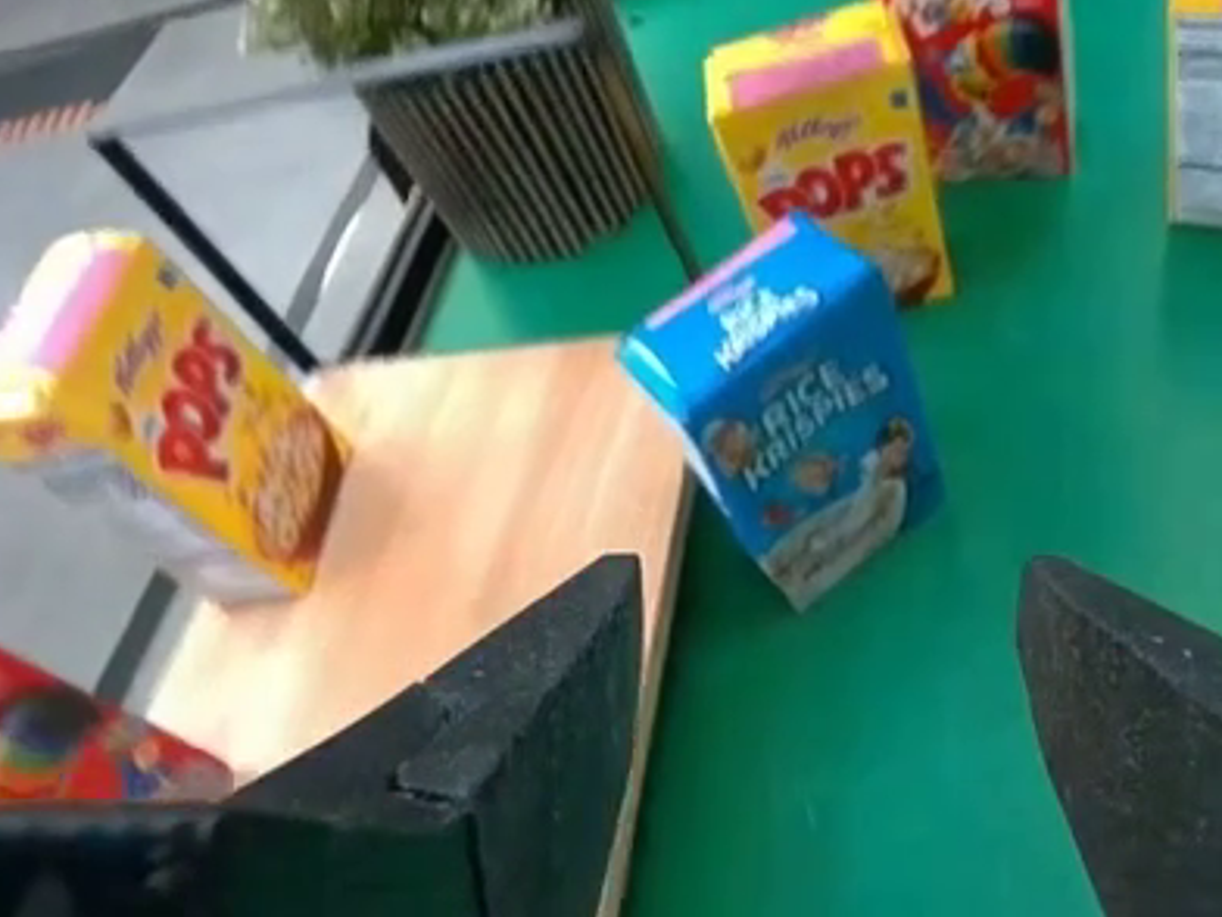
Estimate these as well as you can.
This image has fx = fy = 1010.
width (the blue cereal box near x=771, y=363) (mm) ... 76
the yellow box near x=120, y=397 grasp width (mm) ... 73
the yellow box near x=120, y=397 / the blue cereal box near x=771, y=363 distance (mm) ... 204
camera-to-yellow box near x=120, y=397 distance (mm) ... 312
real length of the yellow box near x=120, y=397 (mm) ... 127
